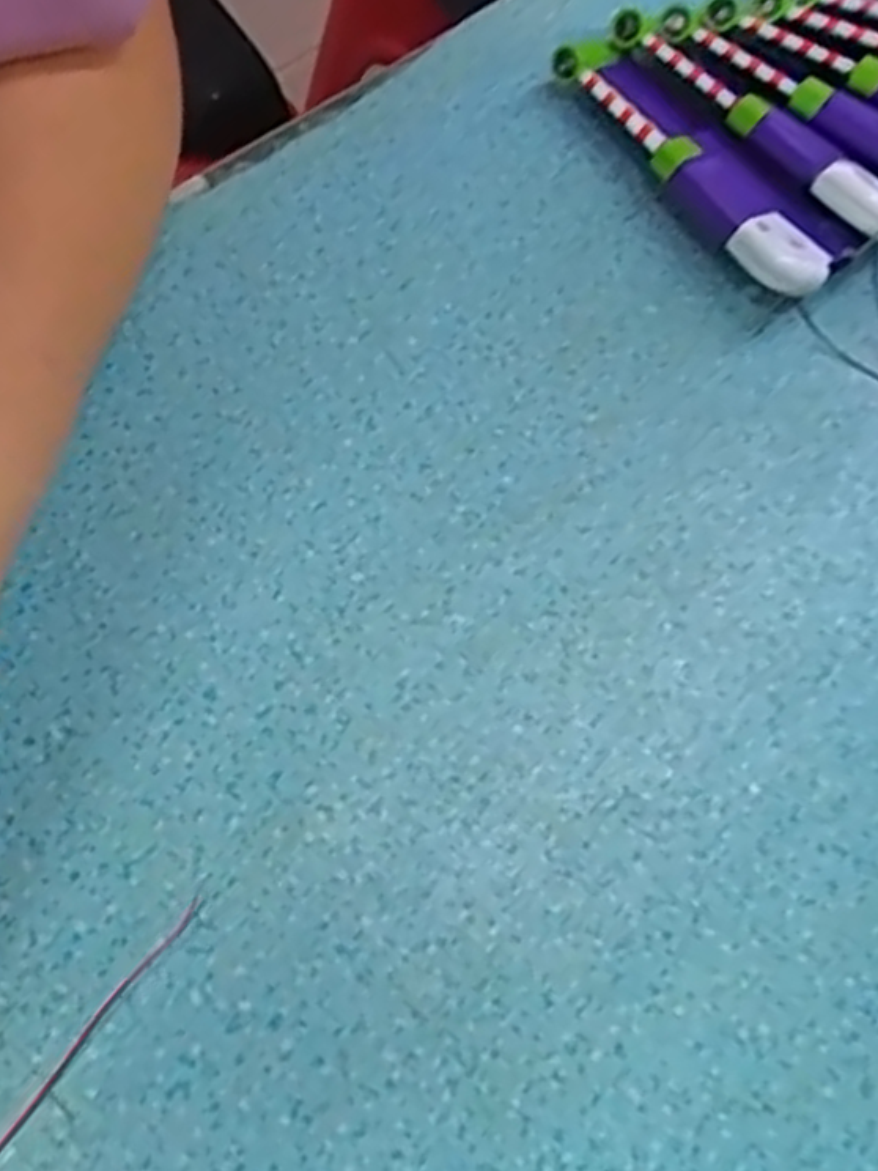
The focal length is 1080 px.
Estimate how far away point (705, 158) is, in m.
0.35
